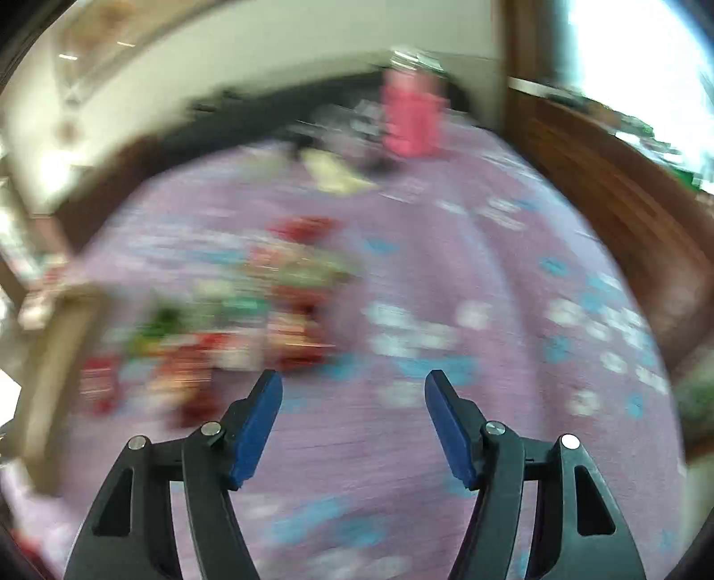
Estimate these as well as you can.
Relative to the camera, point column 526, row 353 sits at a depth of 0.17m.
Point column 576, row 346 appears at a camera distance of 0.16m.
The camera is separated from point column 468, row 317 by 0.20m.
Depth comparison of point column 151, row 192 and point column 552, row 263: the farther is point column 151, row 192.
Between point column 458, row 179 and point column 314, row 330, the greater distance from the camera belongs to point column 458, row 179.
